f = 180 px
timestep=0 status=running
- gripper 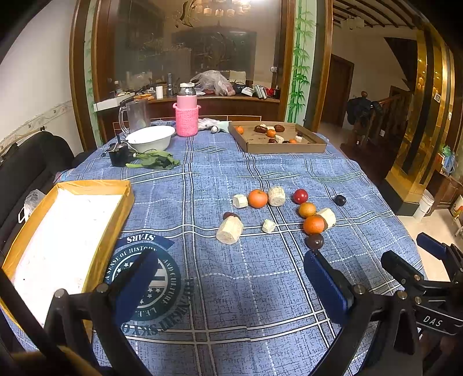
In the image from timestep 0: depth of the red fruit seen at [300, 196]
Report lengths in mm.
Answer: 321
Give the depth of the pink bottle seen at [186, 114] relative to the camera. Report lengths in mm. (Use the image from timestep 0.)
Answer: 518
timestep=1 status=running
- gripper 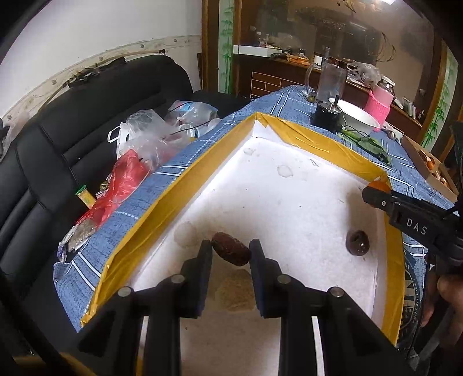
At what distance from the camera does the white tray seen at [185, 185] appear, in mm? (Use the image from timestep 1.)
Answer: 151
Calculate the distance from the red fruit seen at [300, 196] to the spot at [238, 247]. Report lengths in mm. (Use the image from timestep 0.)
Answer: 160
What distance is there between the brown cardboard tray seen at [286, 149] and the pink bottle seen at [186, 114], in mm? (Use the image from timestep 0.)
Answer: 333
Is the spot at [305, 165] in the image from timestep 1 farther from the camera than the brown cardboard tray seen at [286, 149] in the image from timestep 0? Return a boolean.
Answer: false
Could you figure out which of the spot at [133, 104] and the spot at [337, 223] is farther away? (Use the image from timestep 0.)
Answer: spot at [133, 104]
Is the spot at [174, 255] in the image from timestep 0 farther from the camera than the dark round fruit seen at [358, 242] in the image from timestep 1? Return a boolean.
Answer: true
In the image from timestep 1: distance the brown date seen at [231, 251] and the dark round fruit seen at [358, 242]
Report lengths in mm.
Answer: 136
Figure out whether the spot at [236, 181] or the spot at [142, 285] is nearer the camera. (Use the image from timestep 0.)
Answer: spot at [142, 285]
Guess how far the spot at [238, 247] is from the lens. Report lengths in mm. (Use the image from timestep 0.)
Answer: 251
